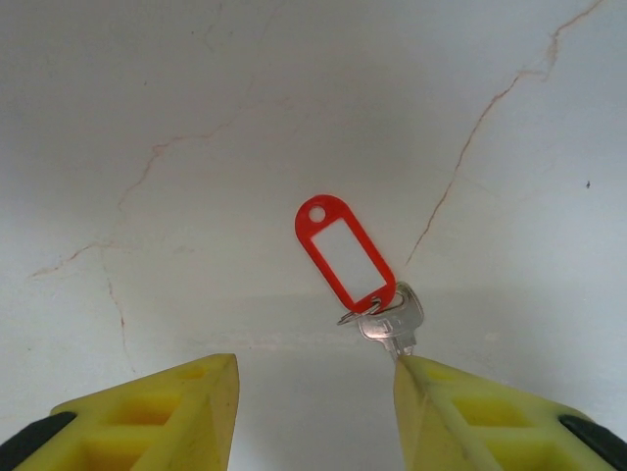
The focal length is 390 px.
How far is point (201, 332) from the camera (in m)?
0.160
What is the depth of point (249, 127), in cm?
13.8
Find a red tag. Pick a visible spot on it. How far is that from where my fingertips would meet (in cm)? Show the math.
Where the fingertips would meet: at (317, 373), depth ~ 9.4 cm
Red tag: at (329, 231), depth ~ 14.2 cm
Ahead = object depth - fingertip depth = 14.2 - 9.4 = 4.8 cm
Right of the fingertips ~ 0.5 cm
Down from the fingertips ~ -3.5 cm
Total distance = sqrt(ahead**2 + right**2 + down**2) = sqrt(4.8**2 + 0.5**2 + (-3.5)**2) = 6.0 cm
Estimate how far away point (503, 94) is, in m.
0.124
